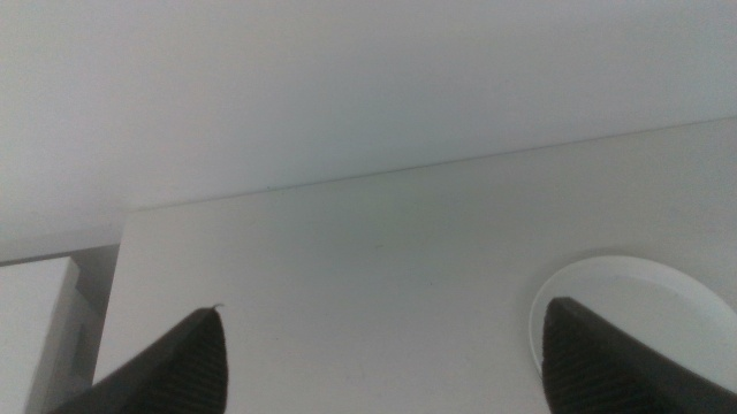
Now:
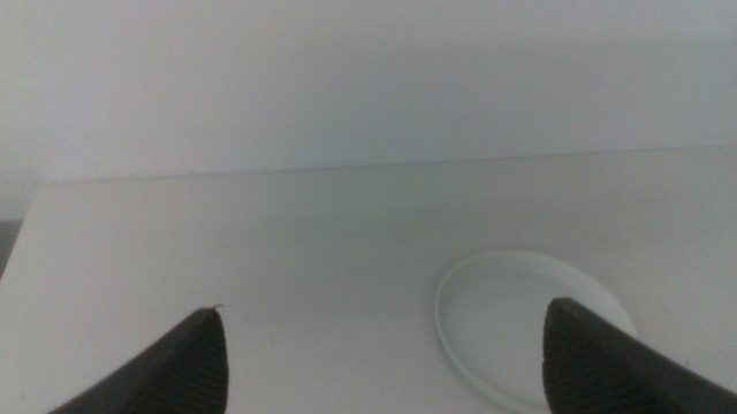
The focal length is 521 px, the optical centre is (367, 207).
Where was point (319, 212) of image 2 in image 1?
[398, 220]
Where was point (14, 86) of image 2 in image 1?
[94, 125]
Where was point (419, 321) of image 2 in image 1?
[512, 340]
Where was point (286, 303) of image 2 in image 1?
[372, 325]
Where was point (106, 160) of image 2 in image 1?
[187, 183]
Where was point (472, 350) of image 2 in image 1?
hidden
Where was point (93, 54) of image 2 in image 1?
[165, 87]
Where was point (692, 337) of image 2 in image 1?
out of view
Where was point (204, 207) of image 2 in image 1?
[284, 223]
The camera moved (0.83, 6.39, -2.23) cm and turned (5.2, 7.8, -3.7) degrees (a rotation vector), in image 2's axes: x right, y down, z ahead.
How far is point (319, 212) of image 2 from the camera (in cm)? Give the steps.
In image 1: (398, 220)
Lens distortion: small
Without the rotation = (398, 220) rotated by (-5.2, -7.8, 3.7) degrees = (324, 267)
Parallax in y = 267 - 212 = 55 px
Pixels from centre = 267 - 207 = 60 px
Depth = (focal length * move down - pixels from centre * move ahead) / parallax = (521 * 6.39 - 60 * (-2.23)) / 55 = (3329.19 - (-133.8)) / 55 = 3462.99 / 55 = 63.0 cm
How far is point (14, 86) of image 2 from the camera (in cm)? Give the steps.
In image 1: (94, 125)
Lens distortion: small
Without the rotation = (94, 125) rotated by (-5.2, -7.8, 3.7) degrees = (5, 147)
Parallax in y = 147 - 86 = 61 px
Pixels from centre = 147 - 207 = -60 px
Depth = (focal length * move down - pixels from centre * move ahead) / parallax = (521 * 6.39 - (-60) * (-2.23)) / 61 = (3329.19 - 133.8) / 61 = 3195.39 / 61 = 52.4 cm
